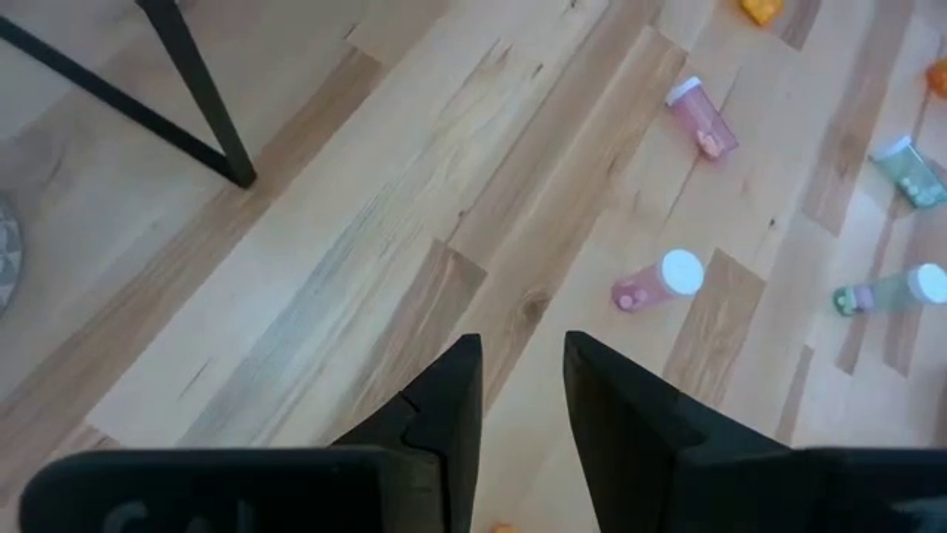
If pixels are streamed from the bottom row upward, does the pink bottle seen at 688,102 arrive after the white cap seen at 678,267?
yes
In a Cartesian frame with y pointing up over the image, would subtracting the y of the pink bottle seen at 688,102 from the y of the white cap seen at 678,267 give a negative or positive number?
negative
